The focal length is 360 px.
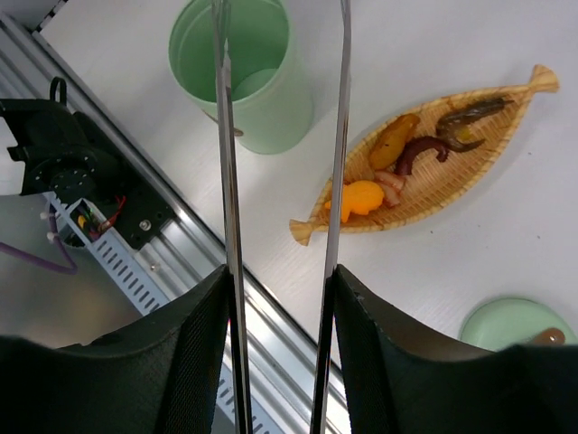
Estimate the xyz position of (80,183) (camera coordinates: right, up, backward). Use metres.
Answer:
(-0.212, 0.038, -0.358)

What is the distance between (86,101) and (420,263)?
47.7cm

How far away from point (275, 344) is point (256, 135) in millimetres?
237

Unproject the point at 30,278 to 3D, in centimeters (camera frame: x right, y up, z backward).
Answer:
(-35.1, -7.9, -47.5)

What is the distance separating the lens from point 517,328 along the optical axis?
34.6 centimetres

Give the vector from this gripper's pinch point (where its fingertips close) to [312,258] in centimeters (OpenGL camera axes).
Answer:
(3.1, -2.4, -26.1)

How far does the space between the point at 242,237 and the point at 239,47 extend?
20.8cm

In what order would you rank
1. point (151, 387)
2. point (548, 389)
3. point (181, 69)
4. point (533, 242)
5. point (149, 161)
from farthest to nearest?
point (149, 161) > point (533, 242) > point (181, 69) > point (151, 387) > point (548, 389)

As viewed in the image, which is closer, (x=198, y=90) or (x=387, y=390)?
(x=387, y=390)

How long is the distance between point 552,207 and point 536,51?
170 mm

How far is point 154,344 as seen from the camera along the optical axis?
6.7 centimetres

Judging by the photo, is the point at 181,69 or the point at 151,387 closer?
the point at 151,387

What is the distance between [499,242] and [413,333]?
35.6cm

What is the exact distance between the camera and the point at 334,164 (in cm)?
39.7

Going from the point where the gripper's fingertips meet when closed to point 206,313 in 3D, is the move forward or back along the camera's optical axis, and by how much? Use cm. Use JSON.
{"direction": "back", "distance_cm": 5.3}

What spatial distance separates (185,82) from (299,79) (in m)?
0.101

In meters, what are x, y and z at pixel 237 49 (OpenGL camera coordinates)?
(-0.054, 0.177, -0.366)

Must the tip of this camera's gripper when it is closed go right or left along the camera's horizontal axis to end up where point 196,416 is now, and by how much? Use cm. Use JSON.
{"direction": "left", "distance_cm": 1.9}

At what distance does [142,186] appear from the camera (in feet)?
1.448

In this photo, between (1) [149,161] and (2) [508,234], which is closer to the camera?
(2) [508,234]

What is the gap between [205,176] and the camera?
0.440 meters

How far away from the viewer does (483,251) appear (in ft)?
1.239

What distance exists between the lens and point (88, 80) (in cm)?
48.0

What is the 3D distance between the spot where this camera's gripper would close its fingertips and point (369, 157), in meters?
0.265

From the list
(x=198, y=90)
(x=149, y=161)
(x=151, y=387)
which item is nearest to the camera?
(x=151, y=387)

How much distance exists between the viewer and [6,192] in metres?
0.317

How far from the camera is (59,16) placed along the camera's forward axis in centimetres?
49.4
